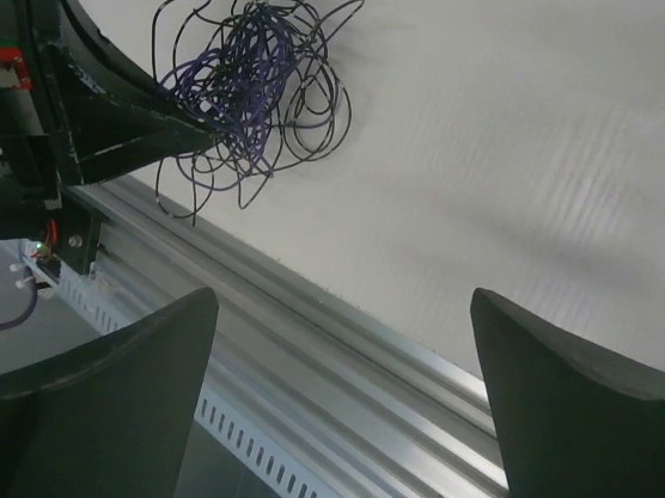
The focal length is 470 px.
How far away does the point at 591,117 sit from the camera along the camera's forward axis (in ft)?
0.742

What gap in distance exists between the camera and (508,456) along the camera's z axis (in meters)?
0.116

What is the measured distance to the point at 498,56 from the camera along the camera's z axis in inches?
9.71

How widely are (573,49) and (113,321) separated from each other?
0.440m

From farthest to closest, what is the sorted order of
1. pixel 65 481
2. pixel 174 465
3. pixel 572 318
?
pixel 572 318 → pixel 174 465 → pixel 65 481

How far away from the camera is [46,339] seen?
1.773 feet

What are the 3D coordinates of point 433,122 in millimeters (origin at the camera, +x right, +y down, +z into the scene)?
(59, -74, 269)

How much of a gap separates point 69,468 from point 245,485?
0.345 meters

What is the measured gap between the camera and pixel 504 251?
0.254 meters

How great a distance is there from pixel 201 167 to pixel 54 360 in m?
0.300

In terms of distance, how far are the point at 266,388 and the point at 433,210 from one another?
7.33 inches

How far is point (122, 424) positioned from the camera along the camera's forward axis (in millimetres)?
89

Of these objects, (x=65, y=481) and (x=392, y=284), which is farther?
(x=392, y=284)

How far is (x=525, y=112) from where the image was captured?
242mm

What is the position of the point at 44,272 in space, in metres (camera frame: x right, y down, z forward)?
(-0.319, 0.026, 0.527)

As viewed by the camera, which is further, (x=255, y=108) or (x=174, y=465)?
(x=255, y=108)

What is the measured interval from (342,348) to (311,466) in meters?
0.095

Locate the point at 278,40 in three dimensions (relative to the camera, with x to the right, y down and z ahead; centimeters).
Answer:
(-3.1, -12.4, 27.5)

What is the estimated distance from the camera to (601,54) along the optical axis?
222 mm

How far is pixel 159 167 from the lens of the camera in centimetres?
39.4

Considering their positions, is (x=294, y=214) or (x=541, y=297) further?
(x=294, y=214)

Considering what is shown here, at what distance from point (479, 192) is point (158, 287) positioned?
288mm

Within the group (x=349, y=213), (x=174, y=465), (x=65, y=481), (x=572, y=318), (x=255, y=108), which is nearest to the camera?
(x=65, y=481)
